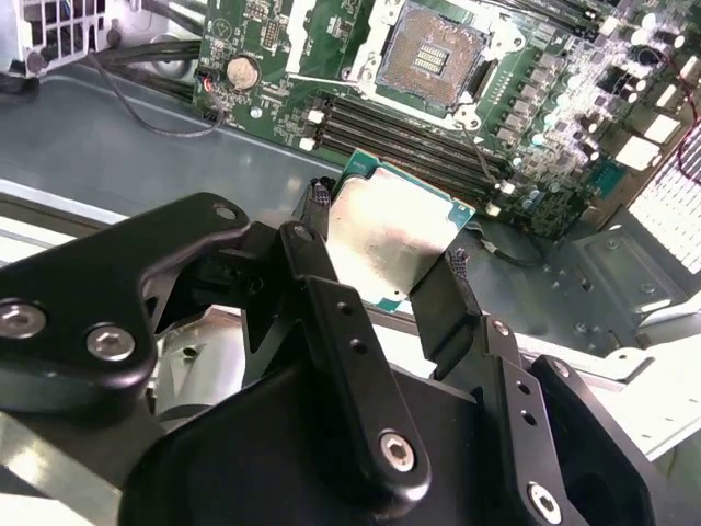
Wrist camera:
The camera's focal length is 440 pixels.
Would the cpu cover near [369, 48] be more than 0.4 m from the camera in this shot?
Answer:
no
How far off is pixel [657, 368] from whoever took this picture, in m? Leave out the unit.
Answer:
0.229
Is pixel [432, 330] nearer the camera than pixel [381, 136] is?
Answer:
yes
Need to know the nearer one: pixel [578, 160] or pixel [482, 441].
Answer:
pixel [482, 441]
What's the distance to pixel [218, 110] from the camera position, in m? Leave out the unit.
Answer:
0.293
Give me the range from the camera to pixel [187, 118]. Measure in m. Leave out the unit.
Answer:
0.300
